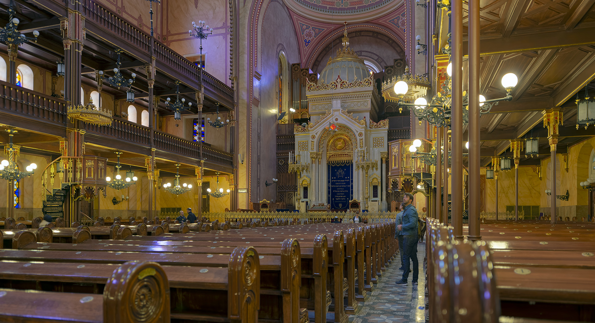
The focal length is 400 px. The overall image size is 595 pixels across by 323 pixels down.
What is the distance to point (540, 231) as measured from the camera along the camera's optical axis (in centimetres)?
598

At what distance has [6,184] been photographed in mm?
16547

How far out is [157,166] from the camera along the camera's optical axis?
2083 centimetres

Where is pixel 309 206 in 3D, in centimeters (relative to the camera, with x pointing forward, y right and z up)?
(2652, 79, -294)

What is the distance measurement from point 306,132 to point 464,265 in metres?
26.0

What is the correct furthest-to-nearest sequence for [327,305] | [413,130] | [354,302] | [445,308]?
[413,130] > [354,302] > [327,305] > [445,308]

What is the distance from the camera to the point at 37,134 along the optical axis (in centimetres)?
1269

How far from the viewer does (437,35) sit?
9.53 meters

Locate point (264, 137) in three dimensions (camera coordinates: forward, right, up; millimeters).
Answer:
(26953, -2187, 1605)

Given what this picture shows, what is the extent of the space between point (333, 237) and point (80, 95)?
37.6 feet

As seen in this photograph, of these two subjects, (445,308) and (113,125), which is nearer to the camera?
(445,308)

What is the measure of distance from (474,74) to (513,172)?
73.7 feet

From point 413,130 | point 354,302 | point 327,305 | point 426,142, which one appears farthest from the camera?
point 413,130

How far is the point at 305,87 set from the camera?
31531mm

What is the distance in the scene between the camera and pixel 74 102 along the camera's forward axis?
12.9m

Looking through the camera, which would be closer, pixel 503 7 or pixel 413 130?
pixel 503 7

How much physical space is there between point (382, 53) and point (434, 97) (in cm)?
2765

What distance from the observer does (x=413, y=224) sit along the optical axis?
737cm

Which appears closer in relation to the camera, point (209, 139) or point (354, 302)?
point (354, 302)

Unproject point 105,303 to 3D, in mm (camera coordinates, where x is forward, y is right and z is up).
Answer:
(1688, -802, -595)

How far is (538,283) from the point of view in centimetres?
185

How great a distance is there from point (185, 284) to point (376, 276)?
6.01 m

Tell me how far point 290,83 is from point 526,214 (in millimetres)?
18772
